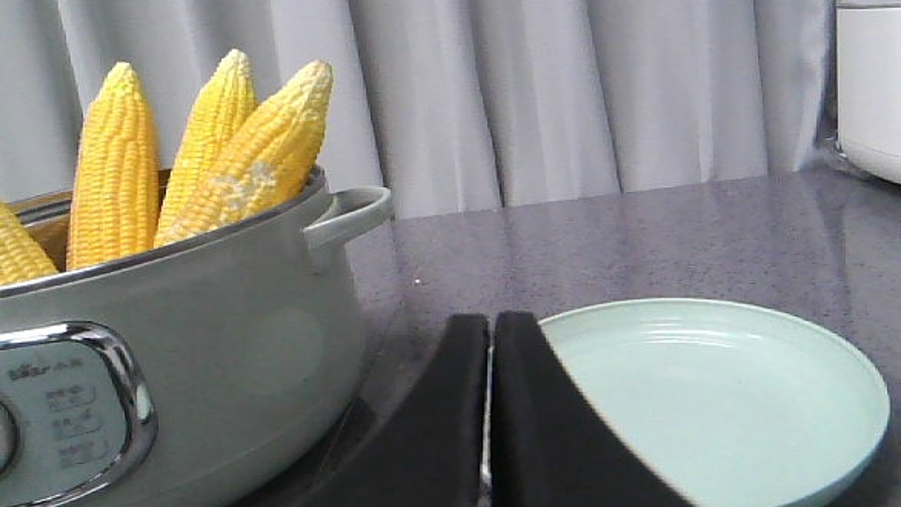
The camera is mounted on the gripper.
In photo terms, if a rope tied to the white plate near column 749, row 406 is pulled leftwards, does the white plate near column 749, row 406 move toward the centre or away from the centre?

toward the centre

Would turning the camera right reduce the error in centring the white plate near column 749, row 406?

yes

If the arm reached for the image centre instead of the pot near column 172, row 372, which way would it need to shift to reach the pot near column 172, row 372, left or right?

left

